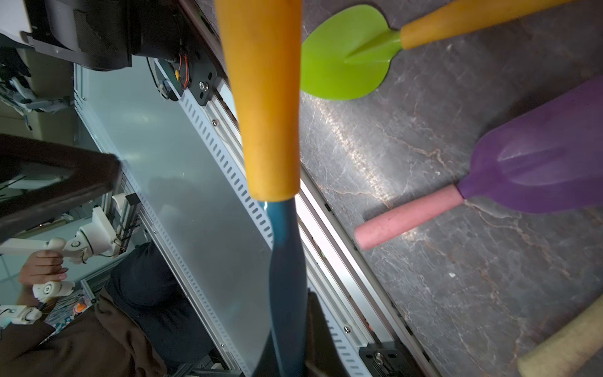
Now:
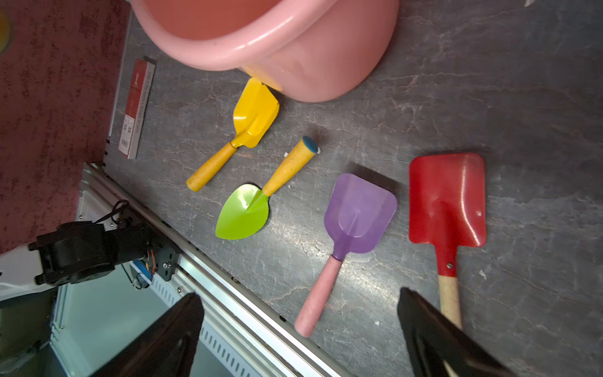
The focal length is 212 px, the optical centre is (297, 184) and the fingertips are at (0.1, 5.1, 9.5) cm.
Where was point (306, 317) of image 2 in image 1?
[376, 233]
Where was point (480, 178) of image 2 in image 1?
out of view
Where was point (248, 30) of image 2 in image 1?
out of view
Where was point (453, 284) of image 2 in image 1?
out of view
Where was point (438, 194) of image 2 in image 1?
out of view
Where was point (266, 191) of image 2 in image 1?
[406, 37]
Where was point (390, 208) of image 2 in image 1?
out of view
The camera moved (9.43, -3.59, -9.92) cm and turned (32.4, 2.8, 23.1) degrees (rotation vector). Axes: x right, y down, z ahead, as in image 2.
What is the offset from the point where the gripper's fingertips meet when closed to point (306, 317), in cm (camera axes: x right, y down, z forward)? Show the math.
Same point in image 1: (376, 233)
Lens distortion: small
Without the rotation = (376, 233) rotated by (-32.4, -2.8, -23.1) degrees = (431, 339)
Disparity in x = 431 - 306 = 125 px
Pixels from centre = 431 - 297 = 134 px
Depth = (focal length × move right - pixels from centre × move ahead) / disparity = (212 × 9.43 - 134 × (-9.92)) / 125 = (1999.16 - (-1329.28)) / 125 = 3328.44 / 125 = 26.6 cm
Right of the camera ≈ 1.1 cm
Down from the camera ≈ 15.6 cm
From the fingertips = (right, down, depth) - fingertips = (1.1, 15.6, 26.6) - (0.1, 5.1, 9.5) = (1.0, 10.5, 17.1) cm
Between the fingers? no
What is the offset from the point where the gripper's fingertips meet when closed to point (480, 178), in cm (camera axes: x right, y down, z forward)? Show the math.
Same point in image 1: out of view, so can't triangulate
Estimated depth ≈ 20.6 cm
Right of the camera = (x - centre x) × depth / focal length = (480 - 297) × 20.6 / 212 = 17.8 cm
Down from the camera = (y - centre y) × depth / focal length = (178 - 184) × 20.6 / 212 = -0.6 cm
From the fingertips = (right, down, depth) - fingertips = (17.8, -0.6, 20.6) - (0.1, 5.1, 9.5) = (17.7, -5.7, 11.1) cm
Between the fingers? no
